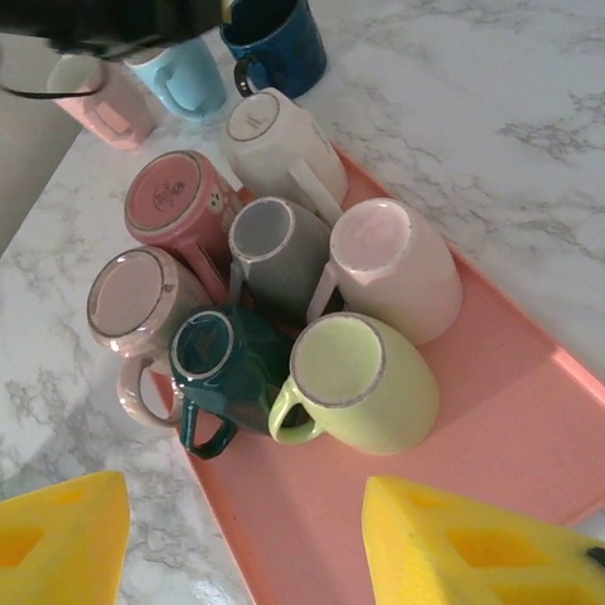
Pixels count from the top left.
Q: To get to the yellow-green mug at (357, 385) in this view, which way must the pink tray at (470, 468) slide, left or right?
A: left
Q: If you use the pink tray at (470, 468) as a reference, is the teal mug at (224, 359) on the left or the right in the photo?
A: left
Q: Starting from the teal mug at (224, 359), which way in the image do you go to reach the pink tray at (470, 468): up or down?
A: down
